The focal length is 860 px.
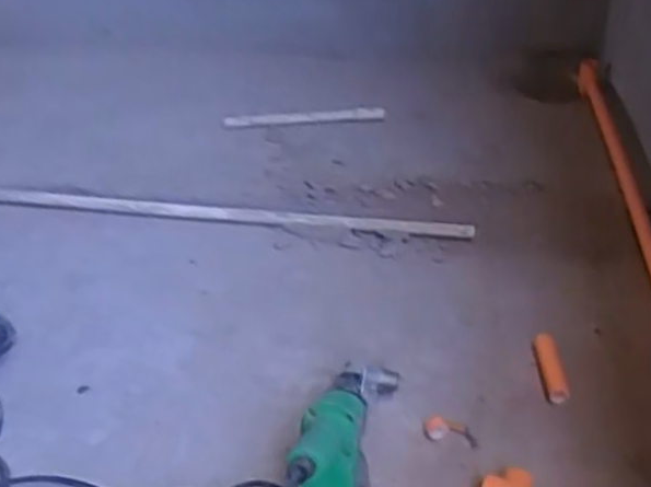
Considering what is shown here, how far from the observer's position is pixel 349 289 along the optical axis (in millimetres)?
1236

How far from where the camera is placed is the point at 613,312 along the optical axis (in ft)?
3.795

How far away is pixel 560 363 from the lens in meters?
1.091

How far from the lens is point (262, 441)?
1013mm

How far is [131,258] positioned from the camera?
4.299 ft

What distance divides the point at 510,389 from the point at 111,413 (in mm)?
495

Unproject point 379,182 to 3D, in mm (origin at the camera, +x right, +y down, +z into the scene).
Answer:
(93, -104, 1473)

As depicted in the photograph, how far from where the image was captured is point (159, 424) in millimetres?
1056

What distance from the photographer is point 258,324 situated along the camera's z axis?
46.74 inches

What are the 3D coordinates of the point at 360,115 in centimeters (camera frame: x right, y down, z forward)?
(7.0, -24.6, 168.3)

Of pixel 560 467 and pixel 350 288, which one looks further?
pixel 350 288

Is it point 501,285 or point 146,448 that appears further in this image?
point 501,285

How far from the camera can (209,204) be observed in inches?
55.87

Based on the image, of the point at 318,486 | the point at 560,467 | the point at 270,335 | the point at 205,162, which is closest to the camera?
the point at 318,486

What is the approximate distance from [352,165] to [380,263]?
263 millimetres

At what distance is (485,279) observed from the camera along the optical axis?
1.248 m

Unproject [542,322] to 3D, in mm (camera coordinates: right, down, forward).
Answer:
(297, 108, 1147)

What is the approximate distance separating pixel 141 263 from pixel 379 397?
45.3cm

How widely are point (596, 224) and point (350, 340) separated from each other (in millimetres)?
474

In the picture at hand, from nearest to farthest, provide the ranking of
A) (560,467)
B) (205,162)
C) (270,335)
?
(560,467)
(270,335)
(205,162)

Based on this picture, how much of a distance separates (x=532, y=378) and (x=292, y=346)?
12.61 inches

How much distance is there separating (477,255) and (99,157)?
2.389 feet

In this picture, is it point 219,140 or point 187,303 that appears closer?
point 187,303
